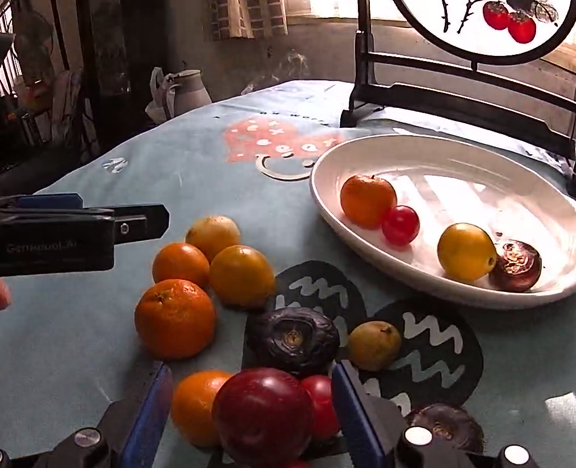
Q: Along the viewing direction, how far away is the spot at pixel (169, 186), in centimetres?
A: About 35.1 cm.
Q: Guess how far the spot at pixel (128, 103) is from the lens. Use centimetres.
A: Maybe 150.3 cm.
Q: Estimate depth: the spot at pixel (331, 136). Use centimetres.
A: Around 44.0 cm.
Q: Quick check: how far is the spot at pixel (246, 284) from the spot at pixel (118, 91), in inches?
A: 67.1 in or so.
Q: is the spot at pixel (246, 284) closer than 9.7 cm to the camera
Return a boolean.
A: False
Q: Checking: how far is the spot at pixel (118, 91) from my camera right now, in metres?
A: The depth is 1.504 m.
